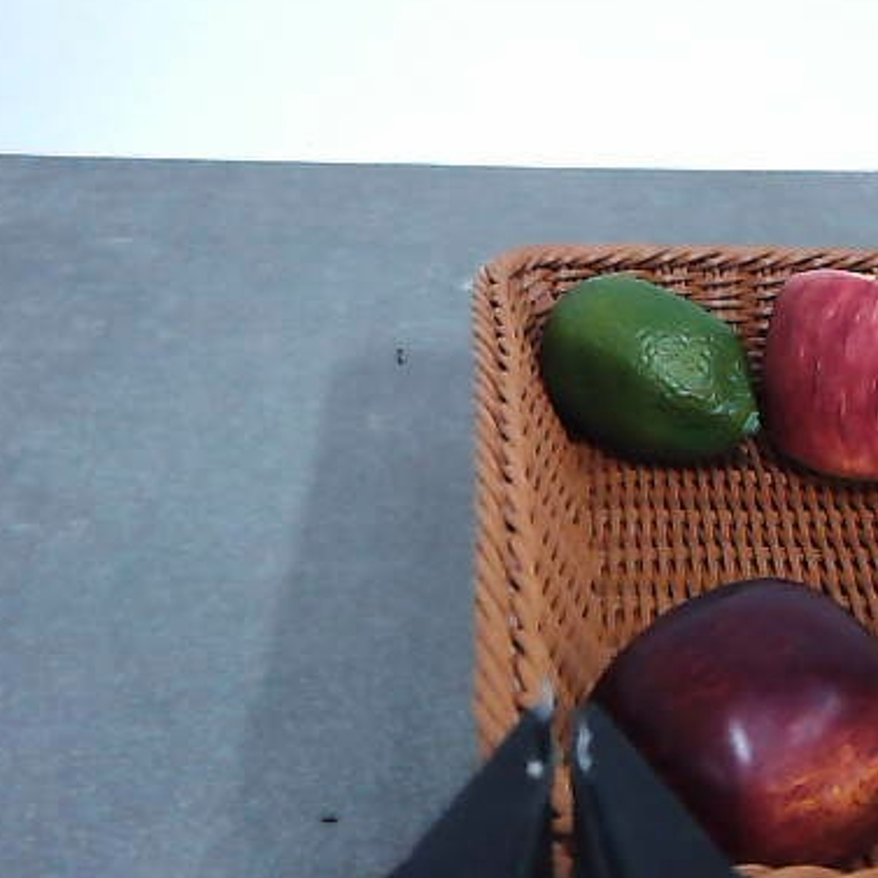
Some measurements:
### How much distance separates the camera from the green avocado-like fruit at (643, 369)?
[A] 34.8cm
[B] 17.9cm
[A]

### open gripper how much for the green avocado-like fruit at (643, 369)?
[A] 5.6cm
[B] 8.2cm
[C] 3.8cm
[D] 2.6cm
[A]

